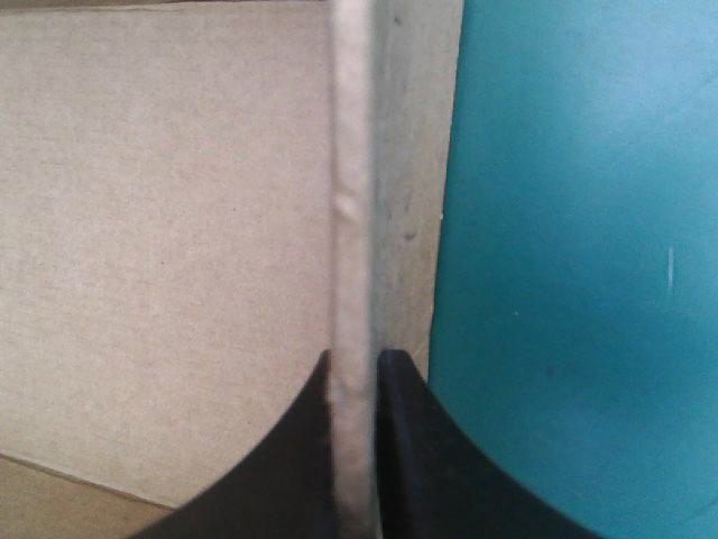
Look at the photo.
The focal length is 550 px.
- The spot at pixel 588,116 from the spot at pixel 548,368, distance, in centimeters? No need to be exact. Use a full sentence.
- The vector from the spot at pixel 588,116 to the spot at pixel 548,368 has a length of 7 centimeters.
- How far is the spot at pixel 548,368 from where the picture was taken, in centimeters? No need to be exact. Use a full sentence.
- From the lens, the spot at pixel 548,368 is about 15 centimeters away.
- What's the straight distance from the spot at pixel 461,492 over to the spot at pixel 488,326, in centimeters? No need to be exact. Use a full sentence.
- Going straight from the spot at pixel 461,492 to the spot at pixel 488,326 covers 9 centimeters.
- need distance the spot at pixel 614,478 to the spot at pixel 663,122
Answer in centimeters. No need to be exact. Use a full sentence.
- As the crow flies, the spot at pixel 614,478 to the spot at pixel 663,122 is 9 centimeters.
- The spot at pixel 461,492: less than 10 centimeters from camera? Return a boolean.
- true
- i need the depth for the spot at pixel 488,326
Answer in centimeters. No need to be exact. Use a full sentence.
- In camera coordinates, the spot at pixel 488,326 has a depth of 16 centimeters.
- In this picture, how far from the camera is the spot at pixel 588,116, in centimeters? No need to be exact. Use a full sentence.
- Along the camera's viewing axis, the spot at pixel 588,116 is 14 centimeters out.
- Is the gap between the camera and the spot at pixel 663,122 smaller than 6 centimeters? Return a boolean.
- false
